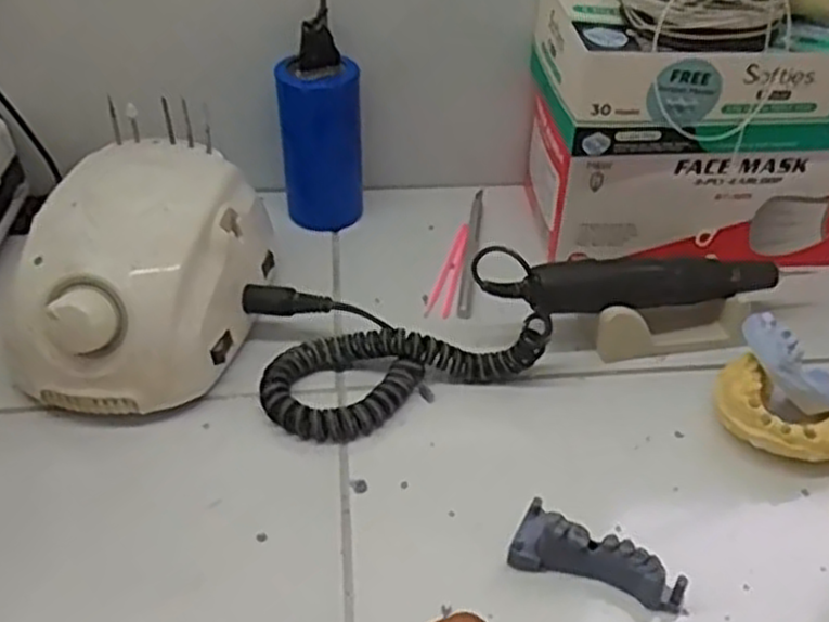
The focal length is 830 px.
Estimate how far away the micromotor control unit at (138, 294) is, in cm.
43.3
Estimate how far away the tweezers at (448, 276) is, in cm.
51.2
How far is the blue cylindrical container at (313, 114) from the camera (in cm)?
51.8
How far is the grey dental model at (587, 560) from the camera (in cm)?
34.7
